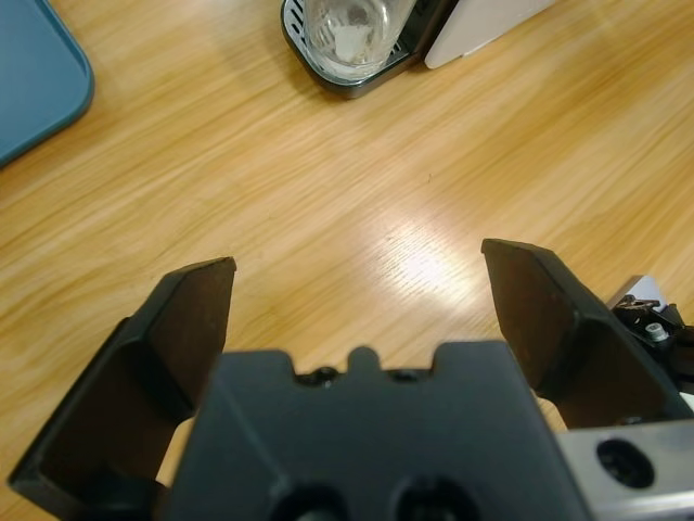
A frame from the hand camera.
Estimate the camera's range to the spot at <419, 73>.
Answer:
27.6 centimeters, roughly.
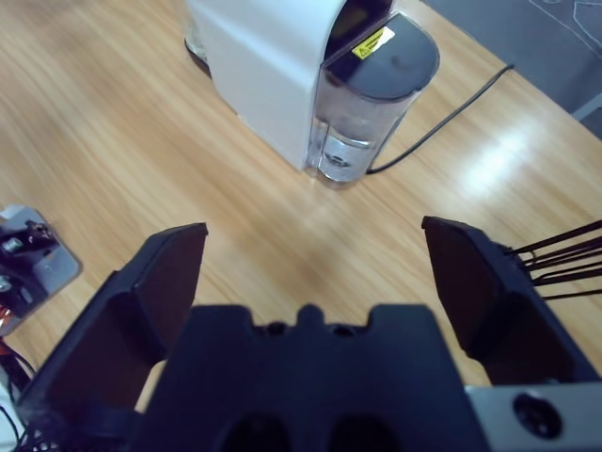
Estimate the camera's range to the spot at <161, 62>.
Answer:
41.3 centimeters, roughly.
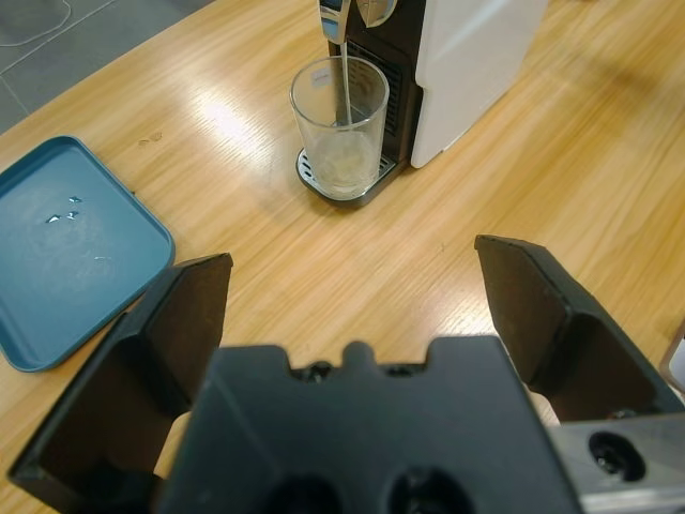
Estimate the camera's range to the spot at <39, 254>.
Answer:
30.6 centimeters, roughly.
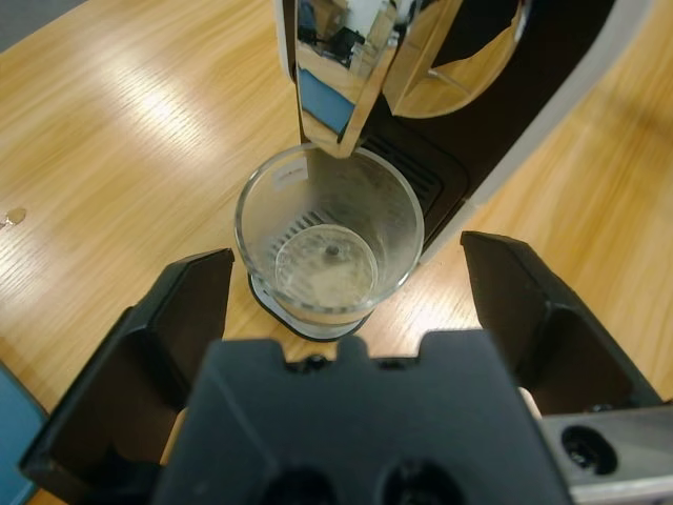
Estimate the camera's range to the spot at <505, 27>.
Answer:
6.7 centimeters, roughly.
